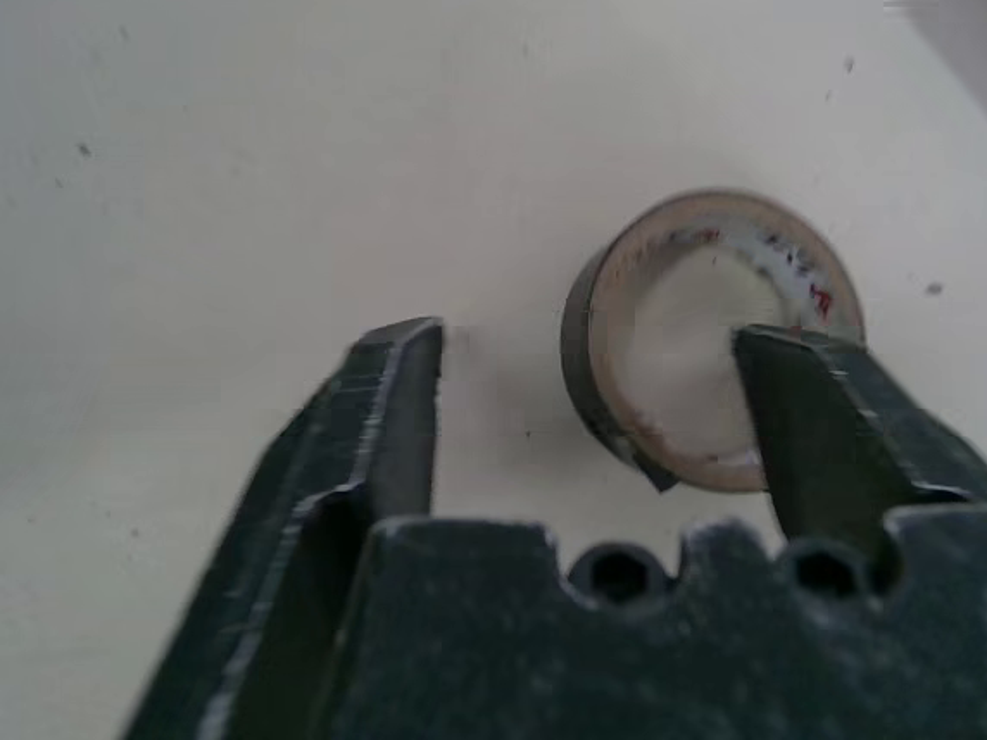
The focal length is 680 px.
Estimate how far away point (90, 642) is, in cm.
10.0
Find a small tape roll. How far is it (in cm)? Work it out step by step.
Pixel: (711, 261)
Opposite edges: (619, 457), (786, 210)
Apparent span = sqrt((786 - 619)^2 + (457 - 210)^2) = 298 px
Actual span: about 5.4 cm
Depth = focal length * actual span / apparent span = 680 * 5.4 / 298 = 12.3 cm
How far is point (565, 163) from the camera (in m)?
0.129
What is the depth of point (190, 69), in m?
0.116
